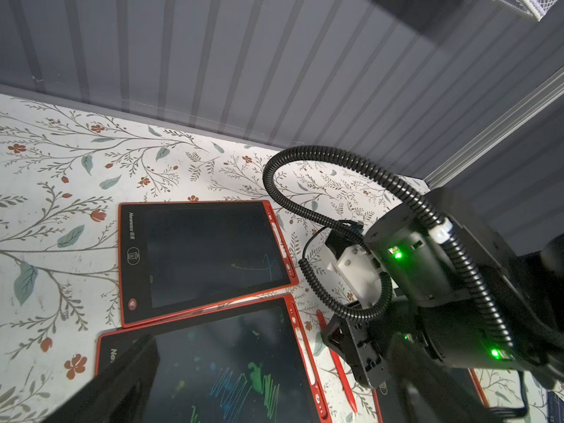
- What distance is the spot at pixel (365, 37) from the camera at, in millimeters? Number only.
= 410
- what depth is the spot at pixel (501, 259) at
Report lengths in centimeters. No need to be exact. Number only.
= 15
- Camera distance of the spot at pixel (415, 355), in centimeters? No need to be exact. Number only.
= 8
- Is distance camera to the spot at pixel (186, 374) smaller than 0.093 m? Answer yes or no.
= No
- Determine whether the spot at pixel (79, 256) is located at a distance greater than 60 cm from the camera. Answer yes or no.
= No
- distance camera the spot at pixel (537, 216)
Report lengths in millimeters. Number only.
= 604
